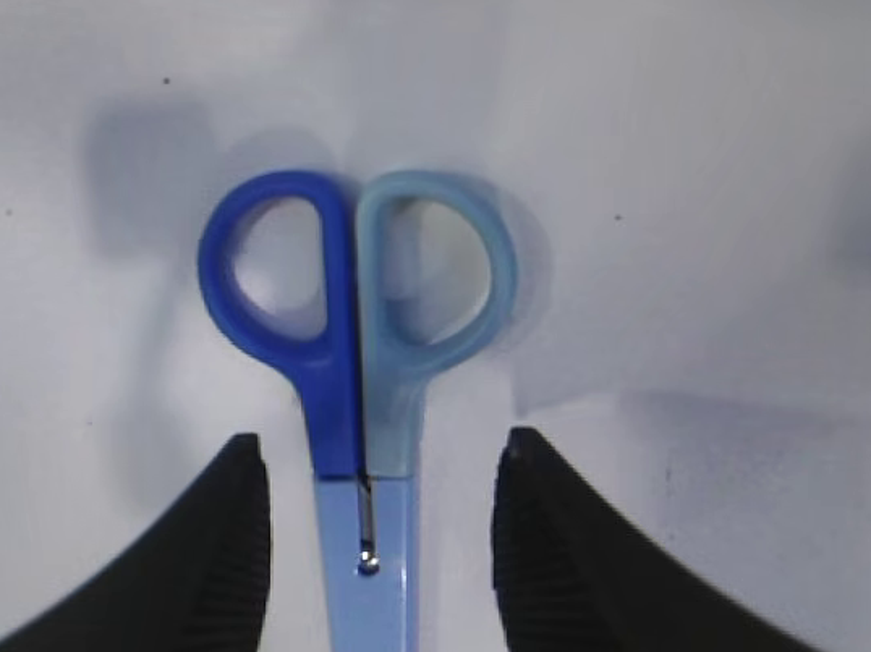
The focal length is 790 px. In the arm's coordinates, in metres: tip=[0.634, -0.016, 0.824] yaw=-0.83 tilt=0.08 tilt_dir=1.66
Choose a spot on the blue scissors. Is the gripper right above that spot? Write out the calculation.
Blue scissors: at (356, 334)
Spot straight below the gripper: (380, 397)
Error right in the picture ≈ -0.005 m
Error up in the picture ≈ 0.010 m
Picture right, in the arm's axes = (cos(yaw), sin(yaw)) = (cos(-0.83), sin(-0.83)) = (0.675, -0.738)
Picture up, in the arm's axes = (-sin(yaw), cos(yaw)) = (0.738, 0.675)
Move = error right × picture right + error up × picture up = -0.005 × (0.675, -0.738) + 0.010 × (0.738, 0.675) = (0.004, 0.010) m
Goal = tip + move = (0.634, -0.016) + (0.004, 0.010) = (0.638, -0.006) m
Length of the move = √(0.004² + 0.010²) = 0.011 m
Lined up (within 0.02 m)? 0.011 < 0.02, so yes
